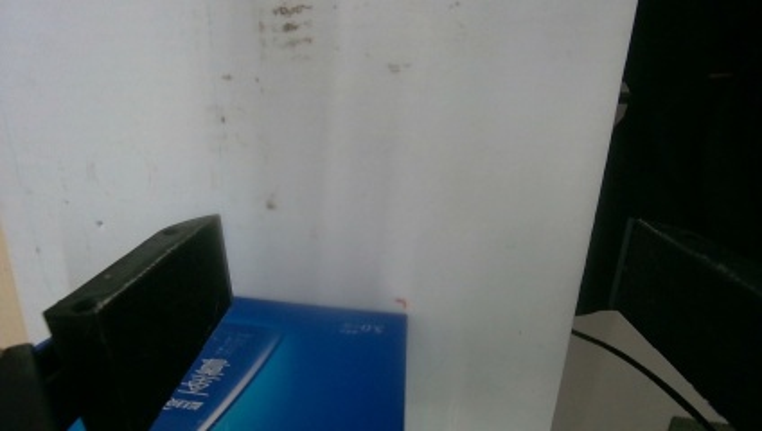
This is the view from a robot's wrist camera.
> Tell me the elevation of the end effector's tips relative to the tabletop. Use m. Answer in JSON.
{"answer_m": 0.19}
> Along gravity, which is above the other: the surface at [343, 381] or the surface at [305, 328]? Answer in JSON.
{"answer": "surface at [343, 381]"}
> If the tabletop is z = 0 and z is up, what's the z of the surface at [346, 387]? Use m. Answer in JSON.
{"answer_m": 0.10}
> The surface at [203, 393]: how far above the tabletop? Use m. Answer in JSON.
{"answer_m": 0.12}
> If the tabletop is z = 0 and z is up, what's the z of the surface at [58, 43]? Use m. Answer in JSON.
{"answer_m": 0.00}
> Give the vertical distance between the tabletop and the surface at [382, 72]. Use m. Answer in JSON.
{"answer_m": 0.00}
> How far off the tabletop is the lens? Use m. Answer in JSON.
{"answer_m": 0.30}
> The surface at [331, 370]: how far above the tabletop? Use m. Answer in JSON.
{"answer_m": 0.08}
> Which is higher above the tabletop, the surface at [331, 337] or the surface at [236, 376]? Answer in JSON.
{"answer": "surface at [236, 376]"}
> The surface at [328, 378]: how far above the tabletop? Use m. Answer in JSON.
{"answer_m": 0.09}
